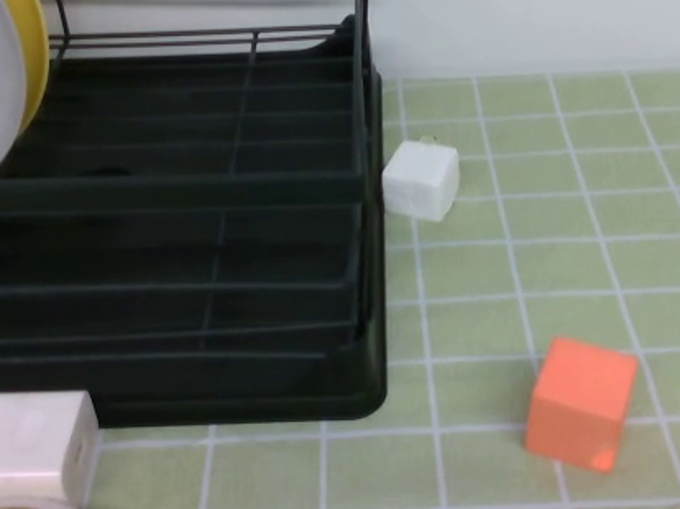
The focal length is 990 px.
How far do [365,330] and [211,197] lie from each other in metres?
0.105

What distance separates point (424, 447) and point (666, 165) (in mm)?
250

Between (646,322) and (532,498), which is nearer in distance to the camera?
(532,498)

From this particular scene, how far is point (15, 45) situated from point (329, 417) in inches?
9.76

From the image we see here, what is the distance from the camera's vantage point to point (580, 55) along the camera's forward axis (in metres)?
0.671

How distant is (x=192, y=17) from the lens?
658mm

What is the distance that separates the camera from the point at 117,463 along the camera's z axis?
43.2cm

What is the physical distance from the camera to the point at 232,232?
1.688ft

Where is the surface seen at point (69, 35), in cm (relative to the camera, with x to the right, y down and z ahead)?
(-17.7, -14.4, 66.1)

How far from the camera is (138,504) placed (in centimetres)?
41.6

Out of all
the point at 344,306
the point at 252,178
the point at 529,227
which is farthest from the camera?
the point at 529,227

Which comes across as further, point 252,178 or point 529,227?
point 529,227

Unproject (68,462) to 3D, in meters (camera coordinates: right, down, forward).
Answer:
(-0.108, 0.083, 0.407)

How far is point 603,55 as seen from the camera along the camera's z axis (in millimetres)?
671

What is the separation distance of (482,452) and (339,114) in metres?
0.238

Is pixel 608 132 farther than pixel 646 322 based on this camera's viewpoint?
Yes

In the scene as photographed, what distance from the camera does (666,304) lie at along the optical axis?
0.493 m

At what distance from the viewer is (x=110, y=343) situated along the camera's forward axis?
0.446 metres

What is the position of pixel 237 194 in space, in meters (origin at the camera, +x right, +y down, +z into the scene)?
(-0.038, -0.022, 0.372)

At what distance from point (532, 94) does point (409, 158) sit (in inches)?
5.01

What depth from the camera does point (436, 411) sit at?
0.449m

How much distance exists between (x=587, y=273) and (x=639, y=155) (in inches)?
4.37

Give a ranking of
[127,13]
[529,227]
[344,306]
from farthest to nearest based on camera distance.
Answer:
[127,13], [529,227], [344,306]
